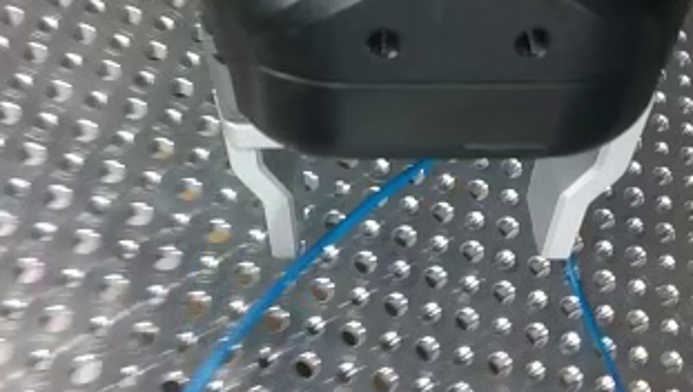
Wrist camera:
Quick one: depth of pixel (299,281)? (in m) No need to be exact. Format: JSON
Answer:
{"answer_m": 0.25}
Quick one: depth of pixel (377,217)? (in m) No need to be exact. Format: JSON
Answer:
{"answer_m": 0.27}
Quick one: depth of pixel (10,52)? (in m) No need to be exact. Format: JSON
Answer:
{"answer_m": 0.27}
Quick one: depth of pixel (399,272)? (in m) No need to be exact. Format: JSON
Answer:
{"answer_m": 0.26}
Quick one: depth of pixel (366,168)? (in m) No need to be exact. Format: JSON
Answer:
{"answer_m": 0.27}
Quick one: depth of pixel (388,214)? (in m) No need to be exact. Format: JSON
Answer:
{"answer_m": 0.27}
